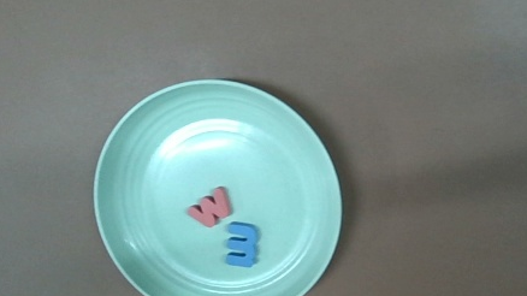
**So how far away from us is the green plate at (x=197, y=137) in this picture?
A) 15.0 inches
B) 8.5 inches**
A)

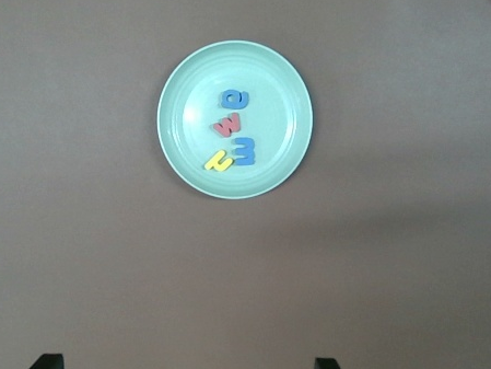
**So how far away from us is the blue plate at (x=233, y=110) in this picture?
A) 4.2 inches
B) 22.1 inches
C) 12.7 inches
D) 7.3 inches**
B)

